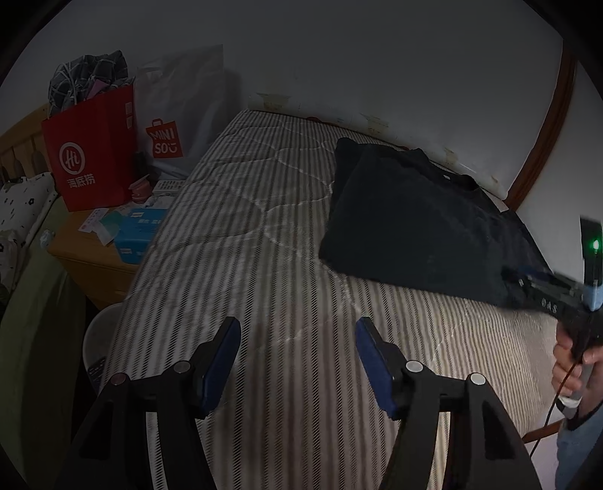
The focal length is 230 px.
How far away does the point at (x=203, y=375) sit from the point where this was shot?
7.0 centimetres
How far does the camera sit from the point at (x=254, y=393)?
12.2 centimetres
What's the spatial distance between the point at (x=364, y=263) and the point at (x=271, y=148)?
23.6 centimetres
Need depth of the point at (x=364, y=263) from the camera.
20.0 centimetres
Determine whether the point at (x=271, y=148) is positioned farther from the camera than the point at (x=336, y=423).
Yes
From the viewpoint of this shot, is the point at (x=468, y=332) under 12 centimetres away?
No
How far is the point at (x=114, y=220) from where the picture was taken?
36.5 centimetres
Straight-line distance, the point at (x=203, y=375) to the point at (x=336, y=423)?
9.8 centimetres
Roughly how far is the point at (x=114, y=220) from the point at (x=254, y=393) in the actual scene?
46.3 centimetres
